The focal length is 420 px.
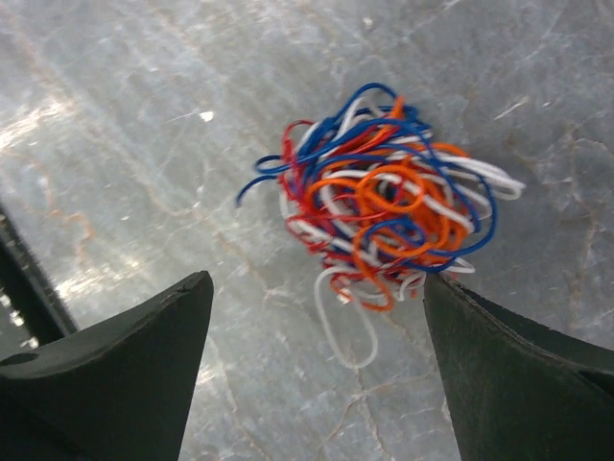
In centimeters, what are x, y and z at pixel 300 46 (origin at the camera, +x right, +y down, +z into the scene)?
(-0.2, -7.0, 15.7)

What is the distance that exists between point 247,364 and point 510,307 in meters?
0.131

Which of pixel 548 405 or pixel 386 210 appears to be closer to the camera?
pixel 548 405

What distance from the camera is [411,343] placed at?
0.628 feet

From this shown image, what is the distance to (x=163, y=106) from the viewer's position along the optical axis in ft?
0.581

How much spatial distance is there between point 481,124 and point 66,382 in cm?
14.9

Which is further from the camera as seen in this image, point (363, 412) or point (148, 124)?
point (363, 412)

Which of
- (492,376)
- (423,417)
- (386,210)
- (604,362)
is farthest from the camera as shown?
(423,417)

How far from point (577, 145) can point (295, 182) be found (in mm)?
104

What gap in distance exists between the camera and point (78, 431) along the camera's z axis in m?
0.070

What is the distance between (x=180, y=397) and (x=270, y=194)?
91mm

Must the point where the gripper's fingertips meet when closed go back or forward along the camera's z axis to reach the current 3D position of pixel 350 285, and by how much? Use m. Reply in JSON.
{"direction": "forward", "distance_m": 0.038}

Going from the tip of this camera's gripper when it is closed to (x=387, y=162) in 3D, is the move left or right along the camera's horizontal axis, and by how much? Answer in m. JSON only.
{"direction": "right", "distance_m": 0.022}

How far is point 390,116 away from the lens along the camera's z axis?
14.1 cm

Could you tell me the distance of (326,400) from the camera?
213 mm

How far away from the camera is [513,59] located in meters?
0.143

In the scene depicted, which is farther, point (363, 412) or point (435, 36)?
point (363, 412)

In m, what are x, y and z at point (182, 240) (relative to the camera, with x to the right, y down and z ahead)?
(-0.058, 0.005, 0.198)

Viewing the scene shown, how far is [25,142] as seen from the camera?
0.198 m

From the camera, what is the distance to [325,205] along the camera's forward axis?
13.8cm

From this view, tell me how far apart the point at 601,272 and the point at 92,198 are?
0.226 meters

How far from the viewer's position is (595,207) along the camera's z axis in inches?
6.06

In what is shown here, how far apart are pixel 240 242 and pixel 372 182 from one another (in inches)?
3.24

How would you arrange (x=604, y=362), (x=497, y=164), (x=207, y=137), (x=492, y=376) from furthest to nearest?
(x=207, y=137) > (x=497, y=164) > (x=492, y=376) > (x=604, y=362)

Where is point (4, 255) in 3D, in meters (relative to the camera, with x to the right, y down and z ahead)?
(-0.165, 0.014, 0.230)

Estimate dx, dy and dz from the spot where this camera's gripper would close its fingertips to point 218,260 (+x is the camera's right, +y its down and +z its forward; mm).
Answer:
(-45, -3, 49)

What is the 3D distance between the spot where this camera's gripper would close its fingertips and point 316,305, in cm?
4.9
